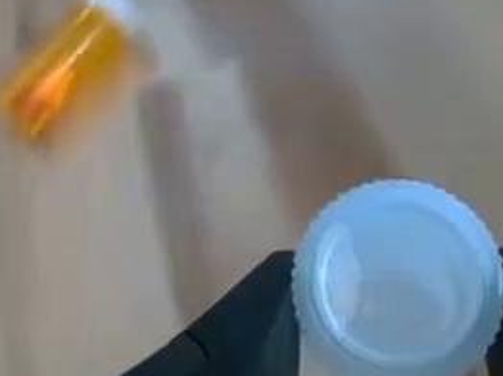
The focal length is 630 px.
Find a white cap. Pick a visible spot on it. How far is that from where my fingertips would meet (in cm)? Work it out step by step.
Where the fingertips would meet: at (395, 274), depth ≈ 10.9 cm
White cap: at (398, 290), depth ≈ 9.1 cm
Forward = object depth − fingertip depth = 9.1 − 10.9 = -1.8 cm
Right of the fingertips ≈ -0.1 cm
Down from the fingertips ≈ -0.1 cm
Total distance = √(forward² + right² + down²) = √((-1.8)² + (-0.1)² + (-0.1)²) = 1.8 cm
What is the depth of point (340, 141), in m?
0.231
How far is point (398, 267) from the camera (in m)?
0.091
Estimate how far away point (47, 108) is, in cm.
24.0
